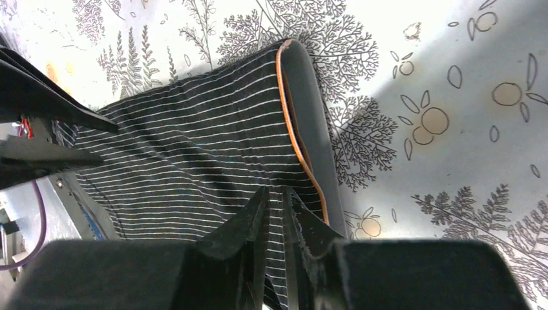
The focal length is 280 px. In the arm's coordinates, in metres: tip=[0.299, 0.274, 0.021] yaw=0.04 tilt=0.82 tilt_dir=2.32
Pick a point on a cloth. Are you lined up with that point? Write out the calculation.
Cloth: at (442, 177)
Spot straight below the gripper: (282, 188)
Gap right in the picture ~ 0.074 m
Gap up in the picture ~ 0.018 m
Picture right, in the arm's axes = (cos(yaw), sin(yaw)) = (cos(0.04), sin(0.04)) = (0.999, 0.040)
Picture up, in the arm's axes = (-sin(yaw), cos(yaw)) = (-0.040, 0.999)
Move = gap right * picture right + gap up * picture up = 0.074 * (0.999, 0.040) + 0.018 * (-0.040, 0.999) = (0.073, 0.021) m
Target = tip + move = (0.299, 0.274) + (0.073, 0.021) = (0.372, 0.295) m
Distance to move = sqrt(0.073**2 + 0.021**2) = 0.076 m
Lined up (within 0.02 m)? 0.076 >= 0.02, so no
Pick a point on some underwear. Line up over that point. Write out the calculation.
Underwear: at (206, 144)
Spot straight below the gripper: (282, 188)
Gap right in the picture ~ -0.061 m
Gap up in the picture ~ 0.016 m
Picture right, in the arm's axes = (cos(yaw), sin(yaw)) = (cos(0.04), sin(0.04)) = (0.999, 0.040)
Picture up, in the arm's axes = (-sin(yaw), cos(yaw)) = (-0.040, 0.999)
Move = gap right * picture right + gap up * picture up = -0.061 * (0.999, 0.040) + 0.016 * (-0.040, 0.999) = (-0.062, 0.014) m
Target = tip + move = (0.299, 0.274) + (-0.062, 0.014) = (0.237, 0.288) m
Distance to move = sqrt((-0.062)**2 + 0.014**2) = 0.064 m
Lined up before the move (within 0.02 m)? 0.064 >= 0.02, so no
